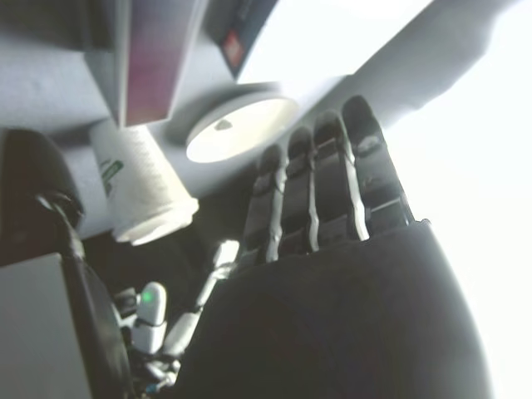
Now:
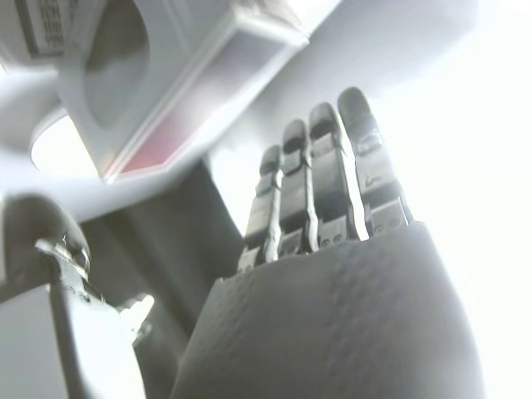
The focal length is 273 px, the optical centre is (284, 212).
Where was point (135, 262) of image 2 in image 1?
[191, 253]
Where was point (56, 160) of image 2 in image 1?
[195, 146]
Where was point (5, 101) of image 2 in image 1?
[189, 103]
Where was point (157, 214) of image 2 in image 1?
[211, 211]
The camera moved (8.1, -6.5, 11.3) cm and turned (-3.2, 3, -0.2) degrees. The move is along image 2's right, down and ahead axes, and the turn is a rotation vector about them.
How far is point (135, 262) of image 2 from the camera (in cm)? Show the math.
Match in image 1: (191, 253)
Lens distortion: small
Without the rotation = (191, 253) rotated by (3.2, -3, 0.2) degrees = (175, 238)
Parallax in x = 175 - 135 = 40 px
Pixels from centre = 175 - 284 = -109 px
Depth = (focal length * move right - pixels from centre * move ahead) / parallax = (273 * 8.1 - (-109) * 11.3) / 40 = (2211.3 - (-1231.7)) / 40 = 3443 / 40 = 86.1 cm
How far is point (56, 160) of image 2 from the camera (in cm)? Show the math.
Match in image 1: (195, 146)
Lens distortion: small
Without the rotation = (195, 146) rotated by (3.2, -3, 0.2) degrees = (178, 128)
Parallax in x = 178 - 56 = 122 px
Pixels from centre = 178 - 284 = -106 px
Depth = (focal length * move right - pixels from centre * move ahead) / parallax = (273 * 8.1 - (-106) * 11.3) / 122 = (2211.3 - (-1197.8)) / 122 = 3409.1 / 122 = 27.9 cm
